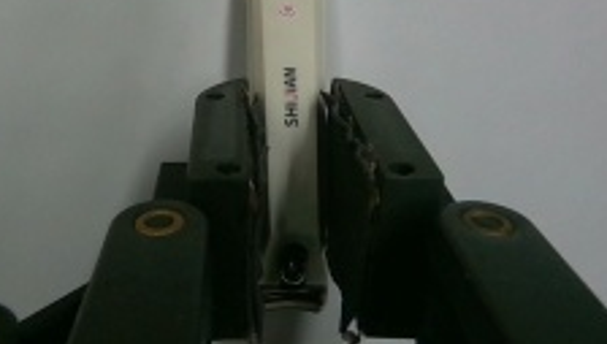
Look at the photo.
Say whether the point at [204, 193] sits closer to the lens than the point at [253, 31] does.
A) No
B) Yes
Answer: B)
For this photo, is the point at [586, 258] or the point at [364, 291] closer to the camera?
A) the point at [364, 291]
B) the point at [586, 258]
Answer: A)
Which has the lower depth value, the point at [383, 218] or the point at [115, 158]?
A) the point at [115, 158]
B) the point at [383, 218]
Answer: B)
